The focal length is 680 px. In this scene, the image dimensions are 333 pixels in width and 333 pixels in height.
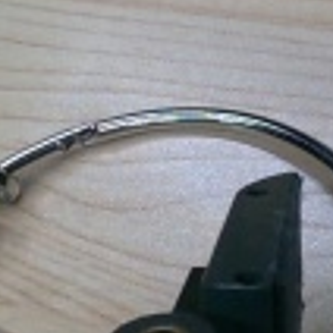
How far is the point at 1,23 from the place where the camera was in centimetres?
16.4

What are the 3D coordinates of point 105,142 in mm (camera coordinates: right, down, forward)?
(-11, -4, 141)

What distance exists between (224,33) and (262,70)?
13 mm

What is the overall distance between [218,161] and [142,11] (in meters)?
0.042

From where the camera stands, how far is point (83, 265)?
130 millimetres

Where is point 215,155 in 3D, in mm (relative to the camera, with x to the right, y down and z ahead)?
(10, -2, 132)

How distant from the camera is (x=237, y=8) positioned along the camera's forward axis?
14.7 cm

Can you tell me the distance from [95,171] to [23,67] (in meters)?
0.032

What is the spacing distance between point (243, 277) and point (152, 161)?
63 mm

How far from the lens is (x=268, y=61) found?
0.455ft

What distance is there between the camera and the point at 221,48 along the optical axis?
144 millimetres

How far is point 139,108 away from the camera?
0.469ft

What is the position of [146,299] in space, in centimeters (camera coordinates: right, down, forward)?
(-0.3, 2.4, 12.3)

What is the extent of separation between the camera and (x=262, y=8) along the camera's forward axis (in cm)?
14.5

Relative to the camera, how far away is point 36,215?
13.9 centimetres

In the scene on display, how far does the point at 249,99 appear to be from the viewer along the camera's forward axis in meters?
0.136
